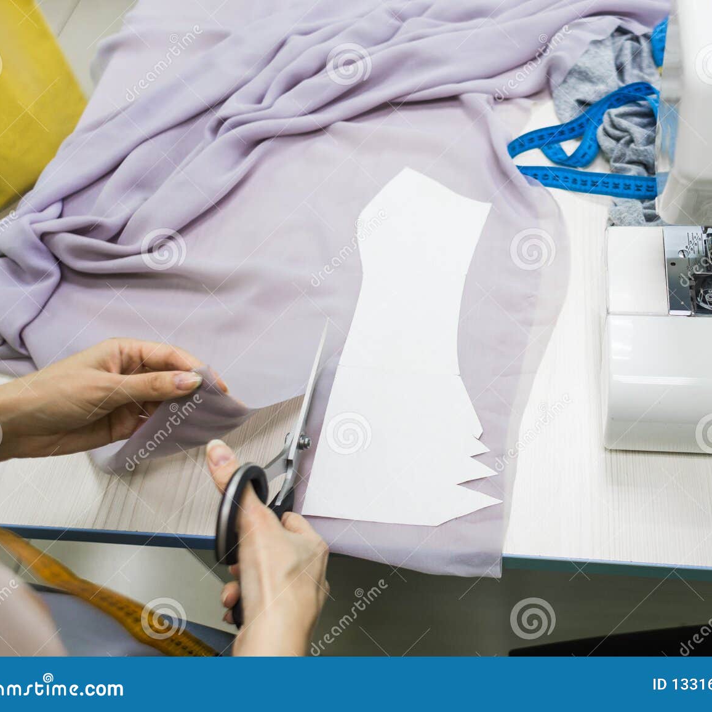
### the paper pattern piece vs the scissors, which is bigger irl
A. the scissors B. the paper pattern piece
B.

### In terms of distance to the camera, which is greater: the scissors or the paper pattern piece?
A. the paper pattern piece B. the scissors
A.

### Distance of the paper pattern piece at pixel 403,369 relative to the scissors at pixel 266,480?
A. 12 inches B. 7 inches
B.

